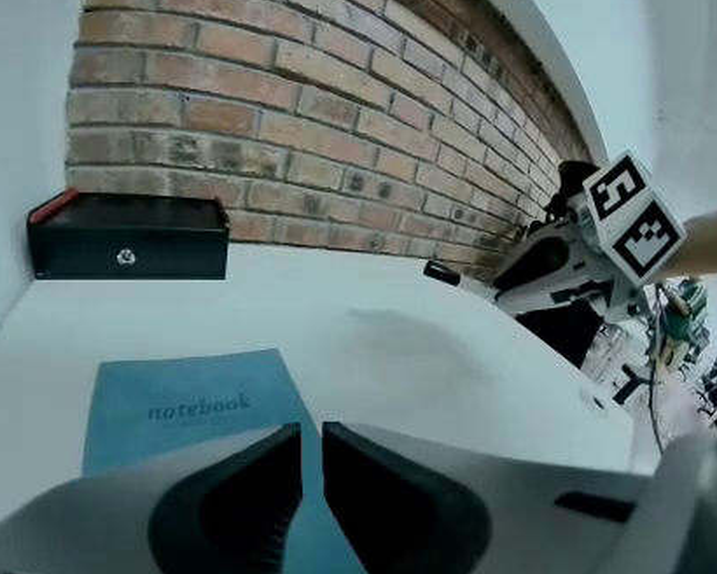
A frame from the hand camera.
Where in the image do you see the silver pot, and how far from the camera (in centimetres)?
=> not visible
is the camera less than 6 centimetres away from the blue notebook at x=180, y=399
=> no
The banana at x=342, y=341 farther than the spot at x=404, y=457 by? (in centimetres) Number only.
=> banana not found
